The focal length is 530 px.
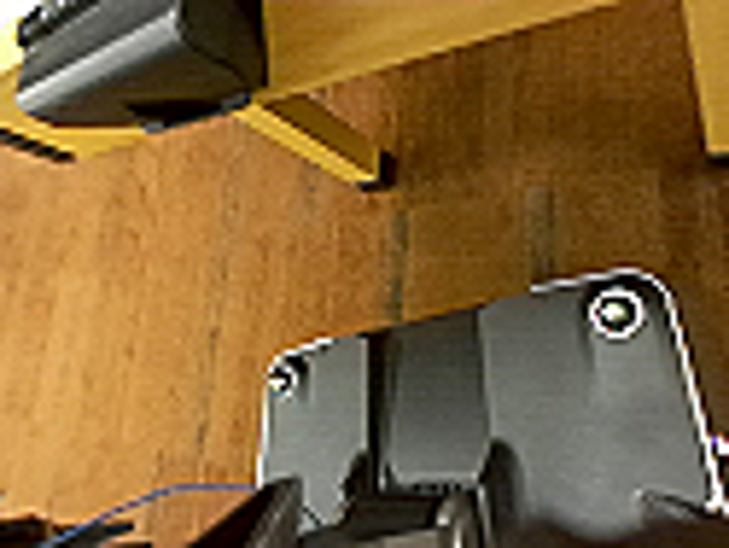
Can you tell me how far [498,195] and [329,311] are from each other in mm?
466

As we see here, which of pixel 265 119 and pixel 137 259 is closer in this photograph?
pixel 265 119

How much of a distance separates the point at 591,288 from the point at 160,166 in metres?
1.649

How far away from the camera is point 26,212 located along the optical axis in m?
2.590

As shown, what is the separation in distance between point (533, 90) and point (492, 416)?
2.206 ft

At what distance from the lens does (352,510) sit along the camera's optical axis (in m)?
0.628

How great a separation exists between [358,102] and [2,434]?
201.8cm

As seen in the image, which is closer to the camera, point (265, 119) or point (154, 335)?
point (265, 119)

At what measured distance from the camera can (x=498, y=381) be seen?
0.637 meters

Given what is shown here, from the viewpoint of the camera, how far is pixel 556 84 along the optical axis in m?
0.976

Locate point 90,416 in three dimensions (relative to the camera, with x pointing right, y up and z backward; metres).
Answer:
(-0.908, -0.477, -1.797)

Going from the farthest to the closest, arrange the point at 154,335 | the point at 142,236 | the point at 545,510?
the point at 142,236 > the point at 154,335 > the point at 545,510

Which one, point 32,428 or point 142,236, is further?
point 32,428

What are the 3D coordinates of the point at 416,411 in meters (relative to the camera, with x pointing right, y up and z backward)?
(0.074, -0.193, -0.736)

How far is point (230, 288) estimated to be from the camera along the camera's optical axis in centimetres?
147.2

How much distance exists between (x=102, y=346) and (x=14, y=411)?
0.687 metres

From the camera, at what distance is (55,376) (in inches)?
79.37

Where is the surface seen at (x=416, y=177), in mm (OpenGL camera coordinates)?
(115, 210, -1141)

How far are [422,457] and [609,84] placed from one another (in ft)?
2.345

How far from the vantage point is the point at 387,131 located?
122.6 cm

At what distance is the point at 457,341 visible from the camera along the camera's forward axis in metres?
0.741

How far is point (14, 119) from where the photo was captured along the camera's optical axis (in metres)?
0.573

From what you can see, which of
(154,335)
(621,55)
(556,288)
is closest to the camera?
(556,288)
